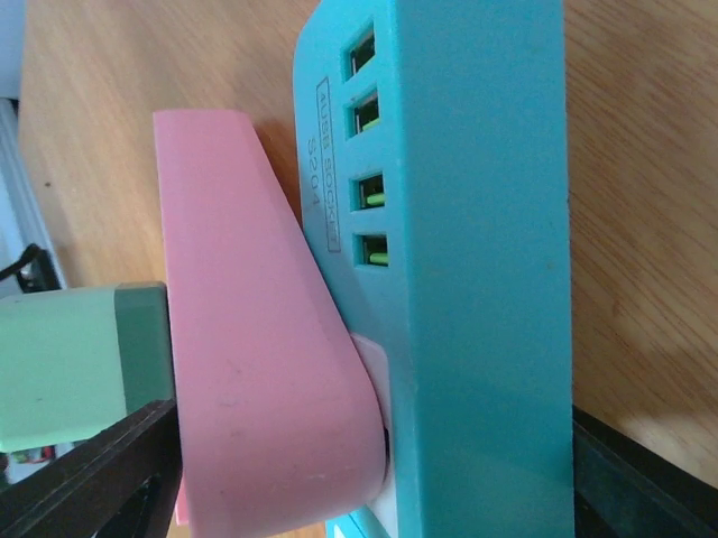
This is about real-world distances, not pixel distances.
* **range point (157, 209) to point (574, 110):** 8.0 inches
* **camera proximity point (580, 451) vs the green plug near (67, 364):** point (580, 451)
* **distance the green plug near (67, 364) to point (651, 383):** 5.1 inches
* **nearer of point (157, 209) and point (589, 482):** point (589, 482)
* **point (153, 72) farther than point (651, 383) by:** 5.3 inches
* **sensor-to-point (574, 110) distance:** 3.4 inches
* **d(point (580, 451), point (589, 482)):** 0.2 inches
